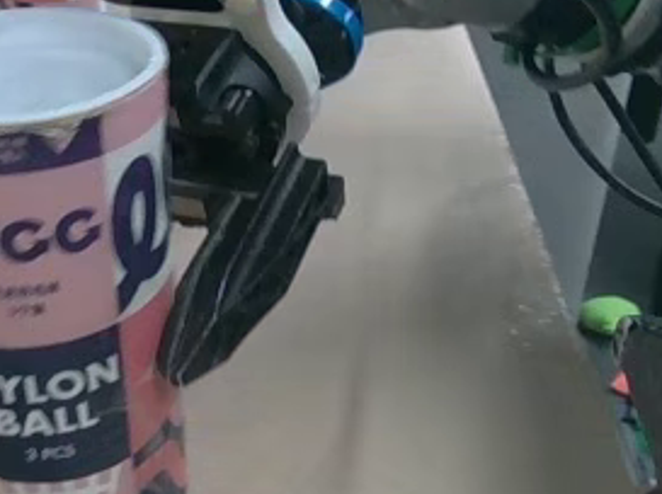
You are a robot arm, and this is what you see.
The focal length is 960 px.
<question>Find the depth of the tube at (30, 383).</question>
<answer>21.0 cm</answer>
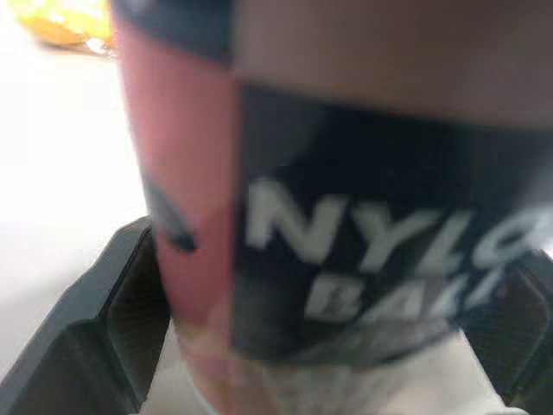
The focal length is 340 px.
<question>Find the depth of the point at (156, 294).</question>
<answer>6.9 cm</answer>
